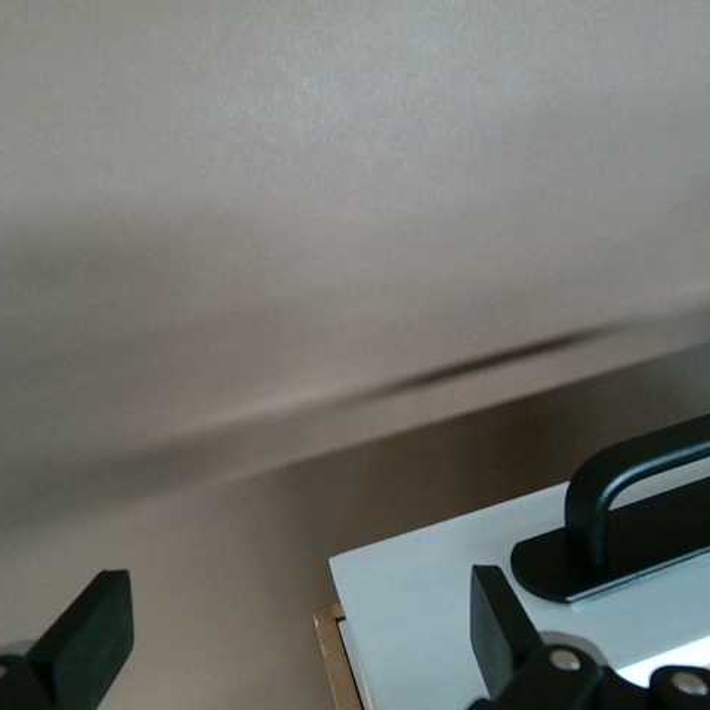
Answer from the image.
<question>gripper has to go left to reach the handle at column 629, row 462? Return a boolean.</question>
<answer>false</answer>
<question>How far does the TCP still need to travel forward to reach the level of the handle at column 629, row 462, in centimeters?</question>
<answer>approx. 1.8 centimeters</answer>
